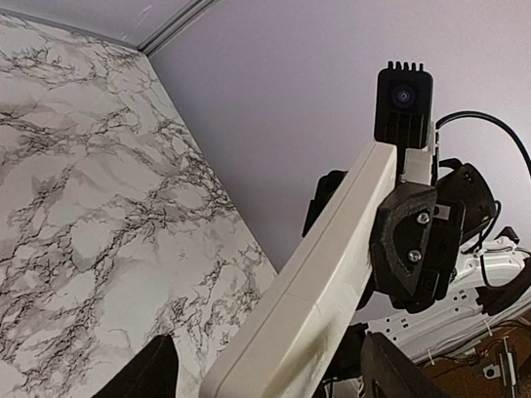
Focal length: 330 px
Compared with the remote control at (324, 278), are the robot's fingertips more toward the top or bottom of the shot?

bottom

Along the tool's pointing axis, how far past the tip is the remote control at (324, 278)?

0.6cm

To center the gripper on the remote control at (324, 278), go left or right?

right

